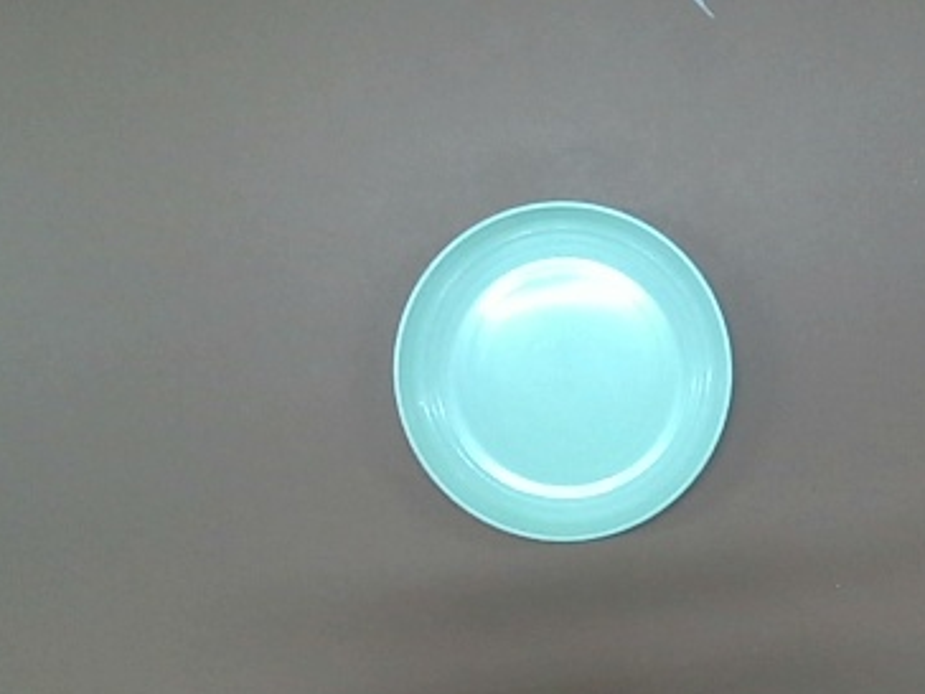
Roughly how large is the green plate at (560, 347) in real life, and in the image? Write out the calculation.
Real size ≈ 19.8 cm
Opposite edges: (562, 202), (562, 540)
Apparent size = 540 - 202 = 338 px
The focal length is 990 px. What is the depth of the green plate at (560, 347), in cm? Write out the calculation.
Distance = focal length * real size / apparent size = 990 * 19.8 / 338 = 58.0 cm
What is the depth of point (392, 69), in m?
0.581
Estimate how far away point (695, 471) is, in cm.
58.1
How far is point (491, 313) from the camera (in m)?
0.590
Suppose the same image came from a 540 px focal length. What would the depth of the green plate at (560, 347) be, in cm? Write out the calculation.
Distance = focal length * real size / apparent size = 540 * 19.8 / 338 = 31.6 cm
